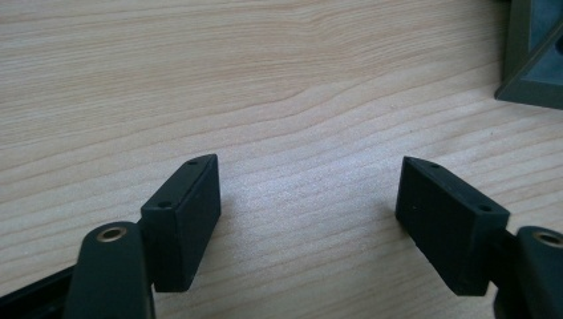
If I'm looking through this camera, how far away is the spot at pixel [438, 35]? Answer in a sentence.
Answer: The depth is 15.9 cm.
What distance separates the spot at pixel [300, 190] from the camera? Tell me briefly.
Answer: Maybe 11.4 cm.
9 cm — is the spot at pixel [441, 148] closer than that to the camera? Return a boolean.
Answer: false
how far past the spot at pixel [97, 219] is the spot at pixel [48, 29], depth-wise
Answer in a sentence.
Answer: The spot at pixel [48, 29] is 5.0 cm farther back.
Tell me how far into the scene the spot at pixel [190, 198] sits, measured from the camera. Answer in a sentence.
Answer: The camera is 7.1 cm from the spot at pixel [190, 198].
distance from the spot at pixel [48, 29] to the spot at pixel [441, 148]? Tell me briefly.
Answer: Just about 21.2 cm.
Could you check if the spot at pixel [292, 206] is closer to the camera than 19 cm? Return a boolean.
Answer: true
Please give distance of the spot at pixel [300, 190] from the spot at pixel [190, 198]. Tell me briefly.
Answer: 5.3 cm
